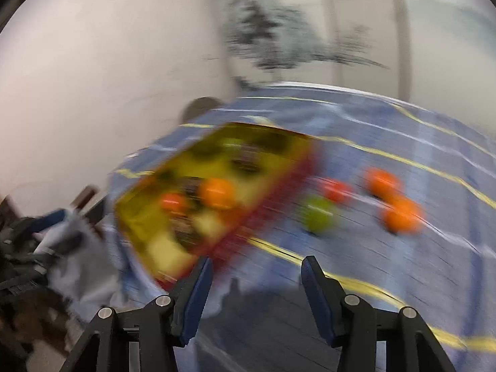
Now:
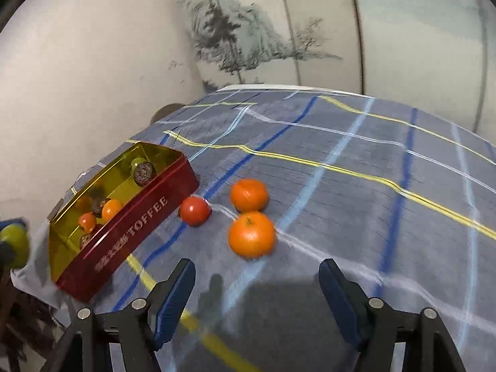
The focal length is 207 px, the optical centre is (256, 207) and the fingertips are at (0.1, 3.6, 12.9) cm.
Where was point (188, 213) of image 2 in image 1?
[333, 197]
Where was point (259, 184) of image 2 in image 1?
[391, 176]
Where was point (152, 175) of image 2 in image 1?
[260, 157]
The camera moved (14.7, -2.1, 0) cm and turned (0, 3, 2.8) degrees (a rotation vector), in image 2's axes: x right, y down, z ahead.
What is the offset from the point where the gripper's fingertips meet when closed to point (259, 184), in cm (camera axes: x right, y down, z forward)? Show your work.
Match in image 1: (391, 176)
Lens distortion: too large to triangulate
Estimated depth ~ 20.9 cm
Right of the camera = (x - centre x) * depth / focal length = (259 - 256) * 20.9 / 207 = 0.3 cm
Down from the camera = (y - centre y) * depth / focal length = (184 - 207) * 20.9 / 207 = -2.3 cm
From the fingertips = (right, down, depth) - fingertips = (0.3, -2.3, 20.9) - (0.1, 3.6, 12.9) = (0.2, -5.9, 8.0) cm
Between the fingers? no
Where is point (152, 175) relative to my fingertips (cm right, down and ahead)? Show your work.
Match in image 1: (260, 157)
Lens distortion: too large to triangulate
Estimated depth ~ 29.0 cm
Right of the camera ~ -16.1 cm
Down from the camera ~ -5.0 cm
From the fingertips = (right, down, depth) - fingertips = (-16.1, -5.0, 29.0) - (0.1, 3.6, 12.9) = (-16.2, -8.6, 16.1) cm
Between the fingers? no
